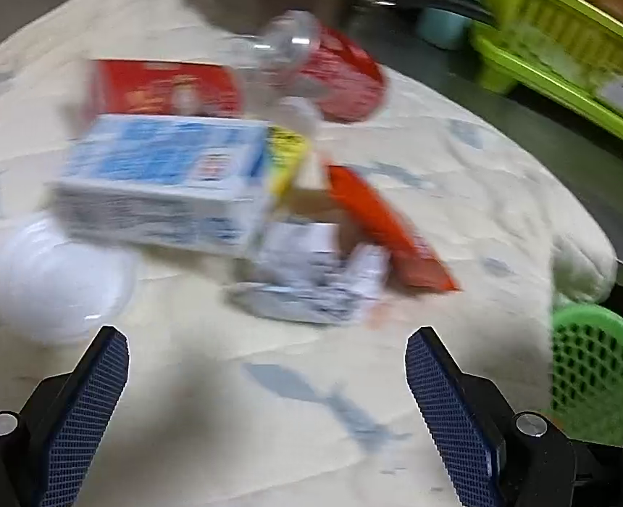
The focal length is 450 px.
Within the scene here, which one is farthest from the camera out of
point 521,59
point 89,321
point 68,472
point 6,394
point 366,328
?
point 521,59

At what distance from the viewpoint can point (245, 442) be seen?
219mm

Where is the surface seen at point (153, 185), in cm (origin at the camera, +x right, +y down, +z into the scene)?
(-7.3, -3.1, 19.8)

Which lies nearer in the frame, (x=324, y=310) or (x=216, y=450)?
(x=216, y=450)

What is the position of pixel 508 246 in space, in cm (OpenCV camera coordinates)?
(16.6, -0.4, 35.1)

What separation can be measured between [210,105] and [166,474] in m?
0.242

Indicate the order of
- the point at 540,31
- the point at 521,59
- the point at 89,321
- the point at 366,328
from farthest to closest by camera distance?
the point at 521,59
the point at 540,31
the point at 366,328
the point at 89,321

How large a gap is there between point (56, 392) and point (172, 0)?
53.6cm

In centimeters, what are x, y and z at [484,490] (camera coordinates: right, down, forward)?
(3.4, 4.5, 7.2)

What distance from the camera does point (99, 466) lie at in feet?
0.623

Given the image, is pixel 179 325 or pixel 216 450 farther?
pixel 179 325

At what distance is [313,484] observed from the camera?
0.213 meters

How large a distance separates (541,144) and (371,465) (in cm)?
44.0

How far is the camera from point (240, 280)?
0.278 m

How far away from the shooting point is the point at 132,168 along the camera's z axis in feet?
0.674

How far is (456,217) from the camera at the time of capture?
0.355 meters

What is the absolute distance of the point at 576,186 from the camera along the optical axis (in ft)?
1.497

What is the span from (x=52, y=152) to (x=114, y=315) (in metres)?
0.156

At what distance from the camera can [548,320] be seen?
319 millimetres

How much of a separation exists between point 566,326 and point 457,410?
0.433 m

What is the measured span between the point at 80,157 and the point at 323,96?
20.2 centimetres

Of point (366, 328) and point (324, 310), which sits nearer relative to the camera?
point (324, 310)

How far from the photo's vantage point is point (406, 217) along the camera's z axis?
34.1 centimetres
